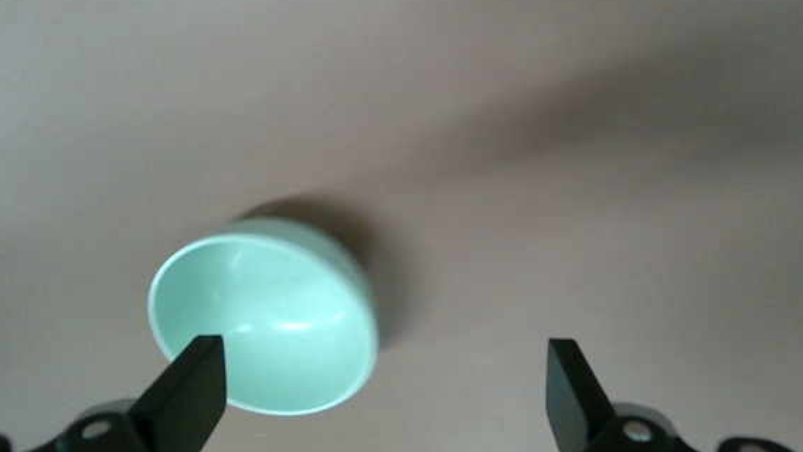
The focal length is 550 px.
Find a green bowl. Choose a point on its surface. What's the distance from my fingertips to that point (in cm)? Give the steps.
Where the fingertips would meet: pixel (392, 350), depth ≈ 16.4 cm
Green bowl: pixel (269, 284), depth ≈ 34.3 cm
Ahead = object depth - fingertip depth = 34.3 - 16.4 = 17.9 cm
Right of the fingertips ≈ -8.9 cm
Down from the fingertips ≈ 2.4 cm
Straight-line distance = √(ahead² + right² + down²) = √(17.9² + (-8.9)² + 2.4²) = 20.1 cm
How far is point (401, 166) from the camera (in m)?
0.321
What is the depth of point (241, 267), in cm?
33.9
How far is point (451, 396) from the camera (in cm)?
39.1
